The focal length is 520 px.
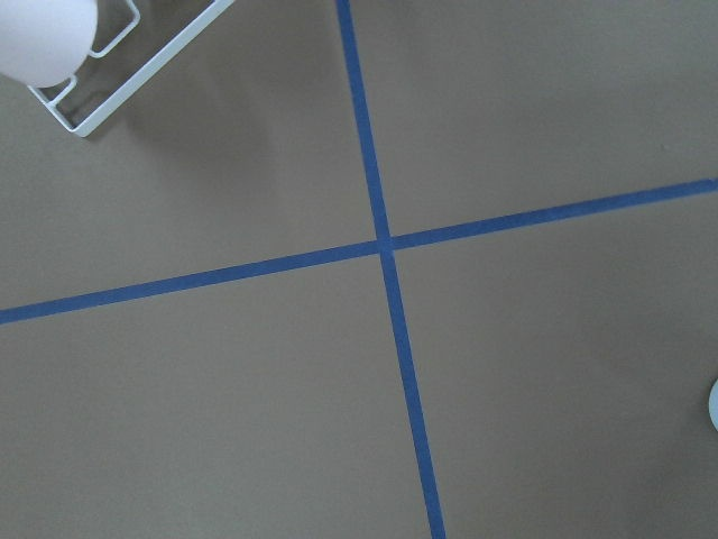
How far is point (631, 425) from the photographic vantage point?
1.196 ft

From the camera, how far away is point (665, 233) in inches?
14.41

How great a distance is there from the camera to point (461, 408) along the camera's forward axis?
1.201ft

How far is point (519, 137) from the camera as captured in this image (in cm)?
36.8

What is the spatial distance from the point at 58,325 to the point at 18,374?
0.150 feet

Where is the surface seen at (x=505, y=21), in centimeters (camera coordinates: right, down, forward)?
(10.3, -17.8, 37.0)

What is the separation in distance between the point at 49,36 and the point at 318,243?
0.652 feet

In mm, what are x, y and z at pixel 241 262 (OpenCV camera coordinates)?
(-83, -7, 369)

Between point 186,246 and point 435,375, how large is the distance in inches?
7.79

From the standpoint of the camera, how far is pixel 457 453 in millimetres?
366

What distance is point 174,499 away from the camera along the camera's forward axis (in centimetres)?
36.7

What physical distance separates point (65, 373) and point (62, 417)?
3.1 cm

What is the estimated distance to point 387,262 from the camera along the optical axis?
1.207ft

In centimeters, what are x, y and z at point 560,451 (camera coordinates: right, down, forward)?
(14.0, 12.5, 36.5)

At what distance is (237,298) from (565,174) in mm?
247

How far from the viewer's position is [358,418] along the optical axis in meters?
0.367

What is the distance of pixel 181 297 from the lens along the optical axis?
1.211 feet

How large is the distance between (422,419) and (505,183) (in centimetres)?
17.6
